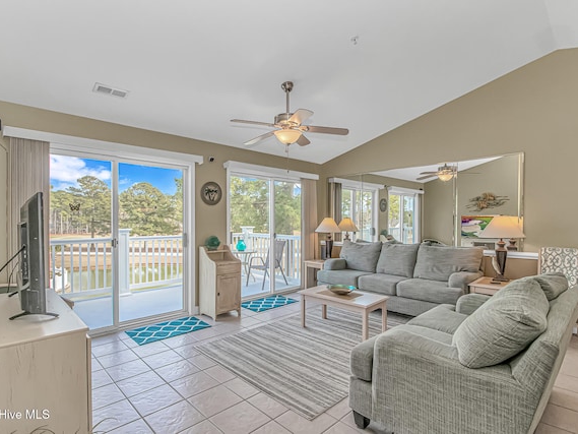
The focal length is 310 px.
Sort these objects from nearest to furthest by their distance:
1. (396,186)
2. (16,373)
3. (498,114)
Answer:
(16,373)
(498,114)
(396,186)

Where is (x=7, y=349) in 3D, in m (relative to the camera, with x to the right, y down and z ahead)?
(-1.27, 0.60, 1.39)

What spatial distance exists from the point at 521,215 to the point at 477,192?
0.59 m

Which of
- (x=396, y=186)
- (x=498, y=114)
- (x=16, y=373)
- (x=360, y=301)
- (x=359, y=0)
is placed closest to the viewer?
(x=16, y=373)

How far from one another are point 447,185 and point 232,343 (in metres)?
3.74

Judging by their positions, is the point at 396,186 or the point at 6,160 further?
the point at 396,186

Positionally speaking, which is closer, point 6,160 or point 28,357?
point 28,357

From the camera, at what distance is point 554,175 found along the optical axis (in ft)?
12.6

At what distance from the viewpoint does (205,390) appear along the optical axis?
246 cm

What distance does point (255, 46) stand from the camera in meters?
2.82

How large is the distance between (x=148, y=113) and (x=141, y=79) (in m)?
0.62

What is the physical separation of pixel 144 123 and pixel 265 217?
2.45m

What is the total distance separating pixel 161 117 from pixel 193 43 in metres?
1.31

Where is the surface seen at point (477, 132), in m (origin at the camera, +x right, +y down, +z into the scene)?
(2.59, -1.16, 4.37)

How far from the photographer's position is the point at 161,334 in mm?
3609

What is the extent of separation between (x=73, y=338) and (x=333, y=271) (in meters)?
3.90

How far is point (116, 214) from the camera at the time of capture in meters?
3.73

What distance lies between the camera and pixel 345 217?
19.8 ft

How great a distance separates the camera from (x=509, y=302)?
163 centimetres

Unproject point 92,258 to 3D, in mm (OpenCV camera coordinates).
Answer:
(-2599, 553, 4101)

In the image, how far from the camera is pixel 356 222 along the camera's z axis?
5868 mm

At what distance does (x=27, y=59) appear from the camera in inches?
102
